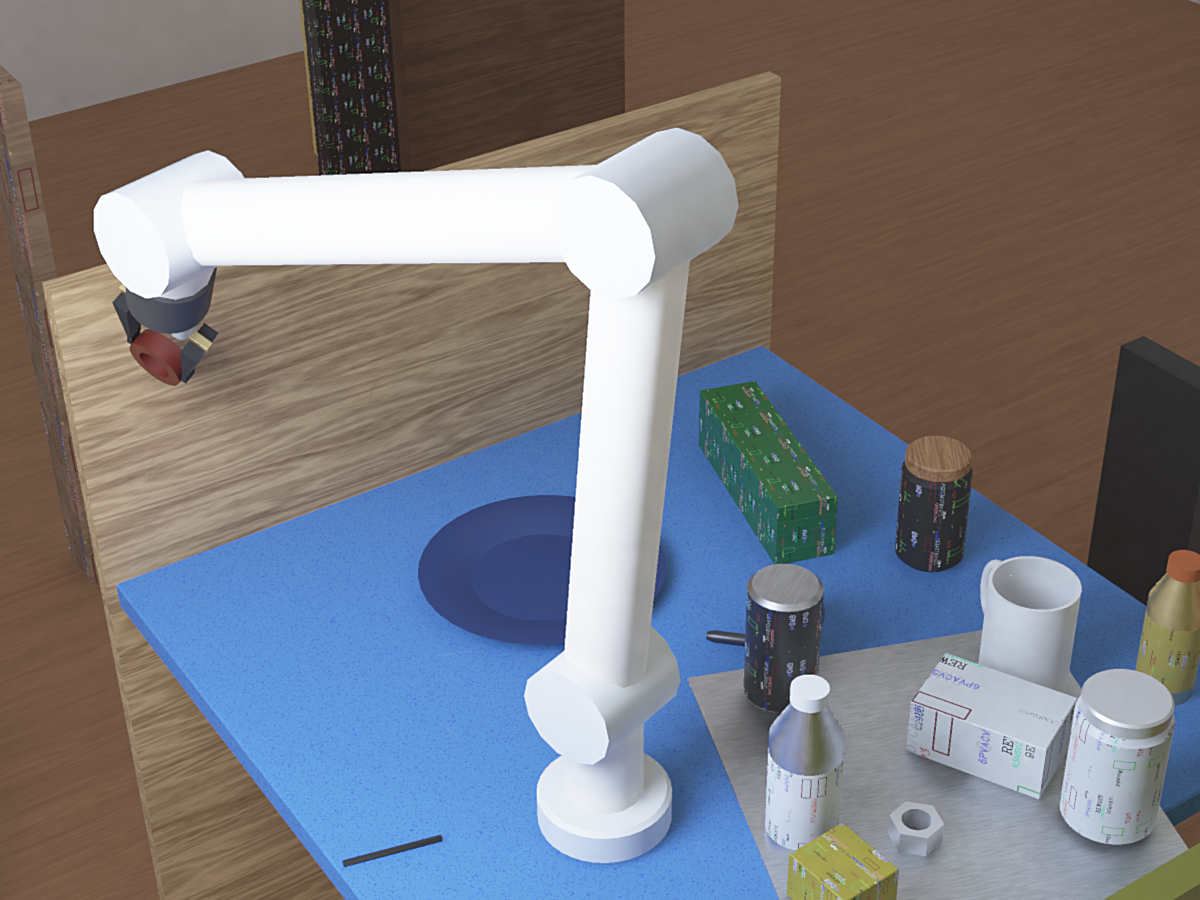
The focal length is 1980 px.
Input: Which has the larger depth value, the spot at (1173, 542) or the can at (781, 633)? Answer in a sentence.
Output: The spot at (1173, 542) is deeper.
Input: what depth is the box at (991, 725) at
Tell me briefly.
Output: Close to 1.65 m.
Input: Give the depth of the bottle at (803, 769) relative to the camera. Answer in a sentence.
Output: I'd estimate 1.54 m.
Input: distance from camera to the spot at (670, 246)? Tell me briefly.
Output: Looks like 1.27 m.
